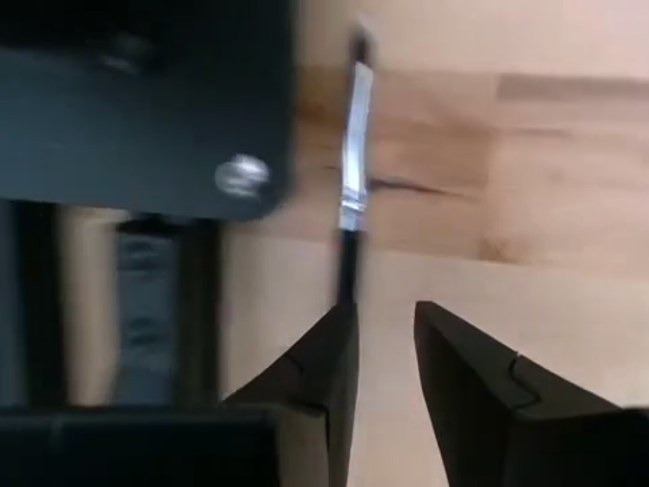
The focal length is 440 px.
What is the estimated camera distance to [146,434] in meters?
0.035

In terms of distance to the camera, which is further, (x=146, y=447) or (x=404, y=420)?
(x=404, y=420)

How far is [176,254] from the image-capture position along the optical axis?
11.3 cm

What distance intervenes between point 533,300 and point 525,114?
50mm

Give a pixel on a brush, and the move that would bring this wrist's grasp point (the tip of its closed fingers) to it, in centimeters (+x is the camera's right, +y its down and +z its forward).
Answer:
[349, 203], offset (-0.9, -3.1, 1.6)

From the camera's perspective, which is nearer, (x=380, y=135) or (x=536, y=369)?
(x=536, y=369)

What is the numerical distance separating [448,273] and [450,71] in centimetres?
5.4

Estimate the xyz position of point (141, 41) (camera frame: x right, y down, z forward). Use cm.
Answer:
(-4.0, -4.4, 9.8)

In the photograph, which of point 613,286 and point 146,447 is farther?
point 613,286

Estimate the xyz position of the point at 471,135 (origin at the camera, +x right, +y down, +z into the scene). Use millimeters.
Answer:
(39, -28, 113)

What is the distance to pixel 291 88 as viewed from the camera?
98mm

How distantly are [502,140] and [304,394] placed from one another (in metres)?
0.084

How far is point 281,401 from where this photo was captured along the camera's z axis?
2.38 inches

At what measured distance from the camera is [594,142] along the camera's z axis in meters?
0.106

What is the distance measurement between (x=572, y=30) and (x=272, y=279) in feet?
0.339

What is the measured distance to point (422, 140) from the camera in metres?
0.116

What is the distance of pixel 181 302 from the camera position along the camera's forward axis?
0.380 ft

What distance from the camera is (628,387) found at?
4.58 inches
